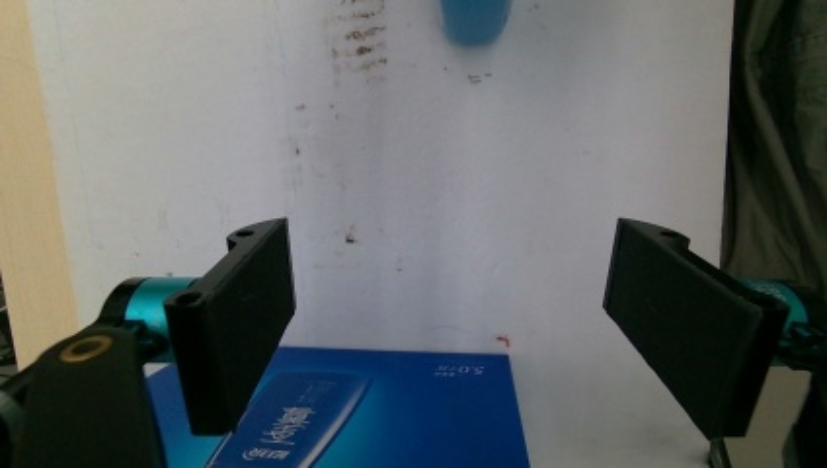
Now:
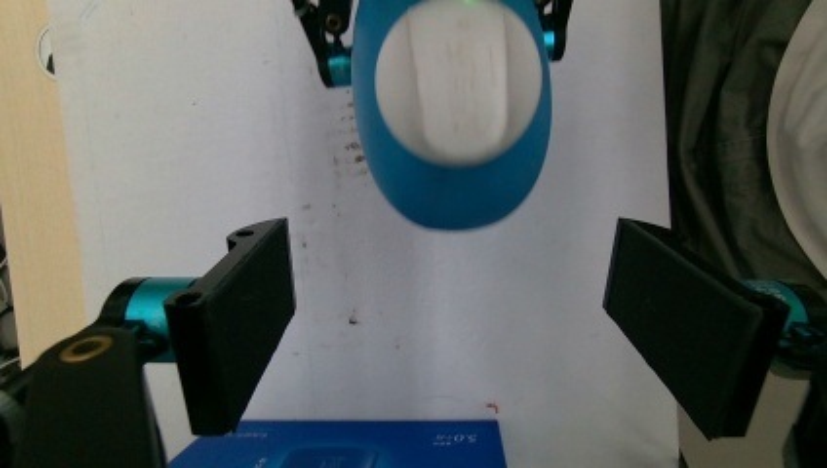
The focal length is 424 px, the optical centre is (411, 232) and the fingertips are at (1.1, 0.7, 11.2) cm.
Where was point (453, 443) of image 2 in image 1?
[457, 374]
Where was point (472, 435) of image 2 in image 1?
[479, 367]
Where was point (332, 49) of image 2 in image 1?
out of view
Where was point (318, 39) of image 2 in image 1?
out of view
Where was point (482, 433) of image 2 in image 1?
[490, 366]
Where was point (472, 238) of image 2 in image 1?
[489, 148]
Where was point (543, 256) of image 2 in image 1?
[571, 170]
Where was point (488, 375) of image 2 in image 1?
[501, 305]
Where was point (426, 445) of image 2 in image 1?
[426, 375]
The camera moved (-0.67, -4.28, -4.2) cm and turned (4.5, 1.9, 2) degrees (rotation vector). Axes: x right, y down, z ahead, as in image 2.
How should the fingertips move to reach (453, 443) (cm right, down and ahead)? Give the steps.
Same point in image 1: (457, 374)
Lens distortion: small
With the camera's turn undone = (457, 374) rotated by (-4.5, -1.9, -2) degrees = (450, 410)
Disparity in y = 410 − 443 = -33 px
Pixels from centre = 410 − 232 = 178 px
Depth = (focal length × move down − pixels from centre × move ahead) / disparity = (424 × (-4.28) − 178 × (-4.2)) / (-33) = (-1814.72 − (-747.6)) / (-33) = -1067.12 / (-33) = 32.3 cm
Right of the camera = (x − centre x) × depth / focal length = (453 − 411) × 32.3 / 424 = 3.2 cm
Down from the camera = (y − centre y) × depth / focal length = (443 − 232) × 32.3 / 424 = 16.1 cm
Offset = (right, down, depth) − fingertips = (3.2, 16.1, 32.3) − (1.1, 0.7, 11.2) = (2.1, 15.4, 21.1) cm
Between the fingers? no
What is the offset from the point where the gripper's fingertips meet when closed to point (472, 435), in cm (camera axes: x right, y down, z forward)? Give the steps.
Same point in image 1: (479, 367)
Lens distortion: small
With the camera's turn undone = (479, 367) rotated by (-4.5, -1.9, -2) degrees = (472, 402)
Disparity in y = 402 − 435 = -33 px
Pixels from centre = 402 − 232 = 170 px
Depth = (focal length × move down − pixels from centre × move ahead) / disparity = (424 × (-4.28) − 170 × (-4.2)) / (-33) = (-1814.72 − (-714)) / (-33) = -1100.72 / (-33) = 33.4 cm
Right of the camera ≈ 4.9 cm
Down from the camera ≈ 16.1 cm
Offset = (right, down, depth) − fingertips = (4.9, 16.1, 33.4) − (1.1, 0.7, 11.2) = (3.8, 15.4, 22.2) cm
Between the fingers? no
